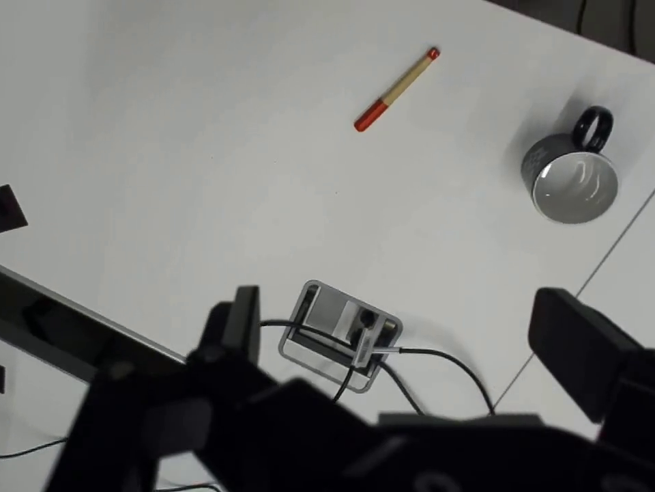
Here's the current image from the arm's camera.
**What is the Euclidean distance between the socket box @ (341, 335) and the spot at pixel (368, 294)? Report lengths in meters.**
0.09 metres.

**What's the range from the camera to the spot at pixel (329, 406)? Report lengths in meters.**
0.09 metres.

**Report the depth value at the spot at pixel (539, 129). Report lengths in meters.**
0.63 metres.

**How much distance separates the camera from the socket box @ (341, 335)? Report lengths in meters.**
0.81 metres.

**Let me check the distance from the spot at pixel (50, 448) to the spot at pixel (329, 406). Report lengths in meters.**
1.23 metres.

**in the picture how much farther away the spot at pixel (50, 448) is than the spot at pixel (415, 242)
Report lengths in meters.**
0.35 metres.

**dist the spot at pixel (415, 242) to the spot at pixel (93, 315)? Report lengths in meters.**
0.61 metres.

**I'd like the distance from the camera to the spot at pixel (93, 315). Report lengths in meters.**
0.92 metres.

